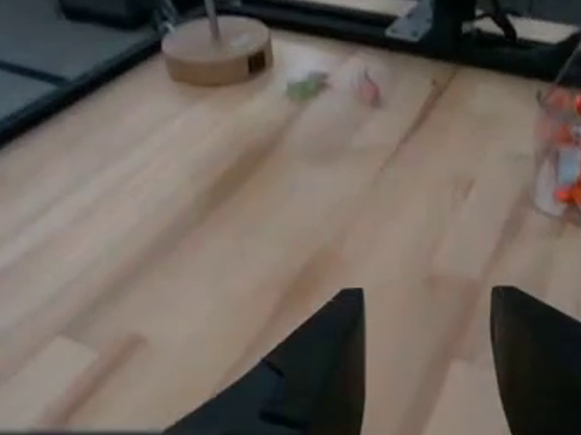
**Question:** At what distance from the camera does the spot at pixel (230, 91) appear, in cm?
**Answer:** About 70 centimeters.

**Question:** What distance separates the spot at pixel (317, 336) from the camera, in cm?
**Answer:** About 8 centimeters.

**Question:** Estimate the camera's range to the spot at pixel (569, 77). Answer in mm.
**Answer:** About 626 millimeters.

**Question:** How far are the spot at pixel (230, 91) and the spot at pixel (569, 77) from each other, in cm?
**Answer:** About 41 centimeters.

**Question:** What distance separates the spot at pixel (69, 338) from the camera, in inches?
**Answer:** About 17 inches.

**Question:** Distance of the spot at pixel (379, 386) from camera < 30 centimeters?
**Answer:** No.

